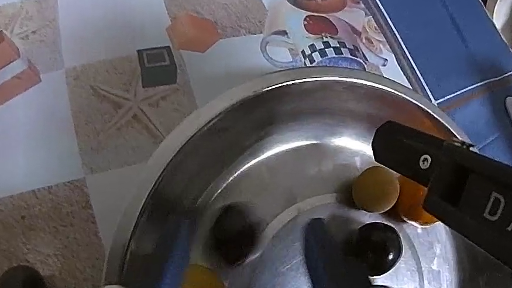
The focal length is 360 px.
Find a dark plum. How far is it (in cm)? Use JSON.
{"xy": [377, 247], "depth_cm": 16.4}
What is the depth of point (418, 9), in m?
0.286
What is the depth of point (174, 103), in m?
0.189
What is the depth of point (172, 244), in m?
0.100
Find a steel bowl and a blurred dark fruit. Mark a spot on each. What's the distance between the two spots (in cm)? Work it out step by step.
Steel bowl: at (283, 106), depth ≈ 17.9 cm
Blurred dark fruit: at (234, 235), depth ≈ 16.6 cm
Gap in the image plane ≈ 6.6 cm
Depth gap = 17.9 - 16.6 = 1.3 cm
Distance = √(gap in the image plane² + depth gap²) = √(6.6² + 1.3²) = 6.7 cm
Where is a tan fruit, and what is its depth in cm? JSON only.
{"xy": [377, 188], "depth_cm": 17.9}
